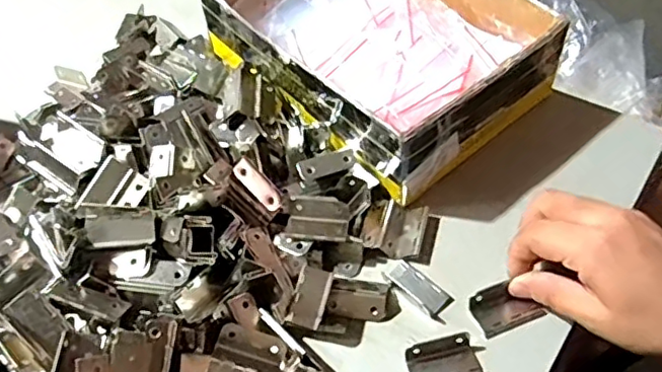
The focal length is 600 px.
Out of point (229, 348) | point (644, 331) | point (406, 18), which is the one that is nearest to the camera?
point (644, 331)

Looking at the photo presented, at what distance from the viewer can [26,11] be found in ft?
2.06

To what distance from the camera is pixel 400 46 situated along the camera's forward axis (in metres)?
0.48

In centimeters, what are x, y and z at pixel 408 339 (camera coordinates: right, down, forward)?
(4.8, 9.5, 37.3)

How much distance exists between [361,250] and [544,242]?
0.12 metres

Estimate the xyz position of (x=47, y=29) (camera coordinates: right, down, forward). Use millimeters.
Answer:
(-285, -157, 605)

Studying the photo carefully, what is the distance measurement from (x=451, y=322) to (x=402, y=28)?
0.784ft

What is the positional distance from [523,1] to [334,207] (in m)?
0.22

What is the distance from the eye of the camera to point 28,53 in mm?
581

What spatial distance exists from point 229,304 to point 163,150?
0.11 metres

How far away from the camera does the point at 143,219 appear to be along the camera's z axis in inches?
14.79

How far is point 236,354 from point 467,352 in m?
0.14

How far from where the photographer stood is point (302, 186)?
429mm

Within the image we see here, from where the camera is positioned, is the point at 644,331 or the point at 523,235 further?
the point at 523,235

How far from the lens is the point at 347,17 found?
0.51 m

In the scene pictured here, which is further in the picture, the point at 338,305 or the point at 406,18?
the point at 406,18

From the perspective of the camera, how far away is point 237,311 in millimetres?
365

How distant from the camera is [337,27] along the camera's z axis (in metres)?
0.50

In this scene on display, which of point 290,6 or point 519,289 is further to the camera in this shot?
point 290,6

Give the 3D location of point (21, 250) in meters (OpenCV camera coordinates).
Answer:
(-0.191, 0.040, 0.372)

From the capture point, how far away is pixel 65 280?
0.35 meters

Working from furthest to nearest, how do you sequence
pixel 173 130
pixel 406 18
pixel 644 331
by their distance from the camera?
pixel 406 18 → pixel 173 130 → pixel 644 331

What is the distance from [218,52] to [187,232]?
236 mm
